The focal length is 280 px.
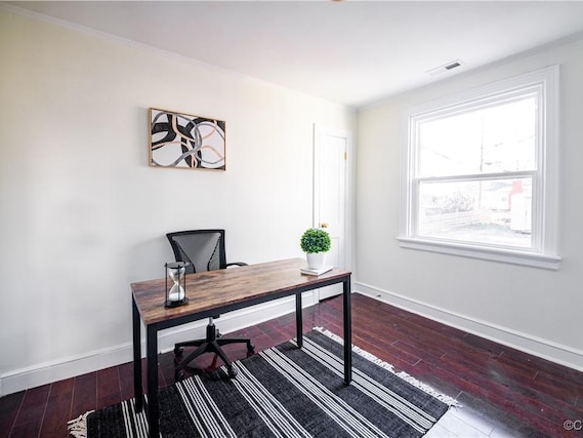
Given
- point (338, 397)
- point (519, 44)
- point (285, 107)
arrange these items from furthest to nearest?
point (285, 107)
point (519, 44)
point (338, 397)

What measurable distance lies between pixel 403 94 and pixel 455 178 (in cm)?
118

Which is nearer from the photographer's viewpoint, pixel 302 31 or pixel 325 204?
pixel 302 31

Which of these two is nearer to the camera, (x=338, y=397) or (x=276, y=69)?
(x=338, y=397)

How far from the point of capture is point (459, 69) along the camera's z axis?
2637 mm

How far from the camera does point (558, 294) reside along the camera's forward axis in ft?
7.19

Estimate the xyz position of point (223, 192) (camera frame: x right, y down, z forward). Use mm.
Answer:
(-653, -261, 2761)

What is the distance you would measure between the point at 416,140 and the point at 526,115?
1036 mm

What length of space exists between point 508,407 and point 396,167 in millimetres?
2476

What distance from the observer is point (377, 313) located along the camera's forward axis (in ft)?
10.4

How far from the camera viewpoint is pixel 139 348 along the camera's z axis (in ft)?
5.56

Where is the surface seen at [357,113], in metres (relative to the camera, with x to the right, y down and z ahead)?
(0.91, -1.46, 3.87)

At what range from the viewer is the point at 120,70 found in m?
2.25

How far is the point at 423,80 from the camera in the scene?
2.91 meters

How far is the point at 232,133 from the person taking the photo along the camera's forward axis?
110 inches

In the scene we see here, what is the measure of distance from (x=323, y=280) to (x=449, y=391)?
1.15m

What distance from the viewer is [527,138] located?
239 cm

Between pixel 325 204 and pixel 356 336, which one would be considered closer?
pixel 356 336

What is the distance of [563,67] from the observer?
7.06 feet

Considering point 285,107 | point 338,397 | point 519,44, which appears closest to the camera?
point 338,397

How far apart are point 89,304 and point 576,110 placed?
13.1ft

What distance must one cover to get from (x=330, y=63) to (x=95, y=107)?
195 cm

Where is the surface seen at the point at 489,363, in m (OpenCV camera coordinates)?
(1.57, 1.15, 2.19)
